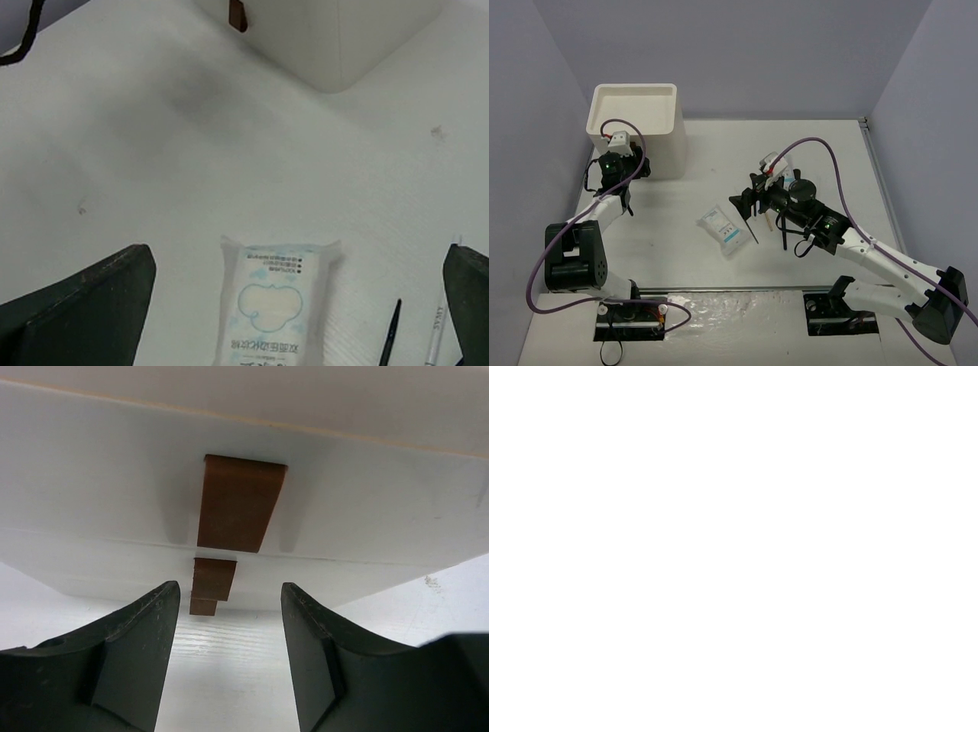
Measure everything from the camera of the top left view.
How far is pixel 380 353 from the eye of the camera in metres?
0.363

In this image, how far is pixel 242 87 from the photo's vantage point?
21.25 inches

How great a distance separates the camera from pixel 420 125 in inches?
18.36

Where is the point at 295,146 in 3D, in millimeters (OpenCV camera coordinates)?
(51, -36, 483)

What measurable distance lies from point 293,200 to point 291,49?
0.162m

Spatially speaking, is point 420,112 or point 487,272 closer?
point 487,272

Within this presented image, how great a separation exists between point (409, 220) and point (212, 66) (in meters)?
0.287

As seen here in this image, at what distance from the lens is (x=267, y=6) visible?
0.481 meters

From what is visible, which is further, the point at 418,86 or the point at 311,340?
the point at 418,86

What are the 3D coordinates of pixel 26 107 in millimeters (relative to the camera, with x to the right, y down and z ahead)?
(-250, -88, 590)

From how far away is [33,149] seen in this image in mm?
550

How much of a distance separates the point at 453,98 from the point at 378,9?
0.387ft

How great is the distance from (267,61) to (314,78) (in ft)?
0.250

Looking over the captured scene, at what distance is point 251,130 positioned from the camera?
1.657 ft

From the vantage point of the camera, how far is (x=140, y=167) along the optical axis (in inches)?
19.96

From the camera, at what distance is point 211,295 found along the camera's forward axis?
0.419m

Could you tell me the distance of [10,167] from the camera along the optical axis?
0.543 meters

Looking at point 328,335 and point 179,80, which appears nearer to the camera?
point 328,335

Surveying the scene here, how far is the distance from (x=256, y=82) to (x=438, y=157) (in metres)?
0.212

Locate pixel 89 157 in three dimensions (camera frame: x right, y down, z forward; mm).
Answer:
(-160, -27, 528)

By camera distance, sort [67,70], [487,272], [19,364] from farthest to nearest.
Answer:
1. [67,70]
2. [487,272]
3. [19,364]

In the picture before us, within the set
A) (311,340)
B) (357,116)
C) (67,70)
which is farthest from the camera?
(67,70)

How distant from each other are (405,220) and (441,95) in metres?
0.151
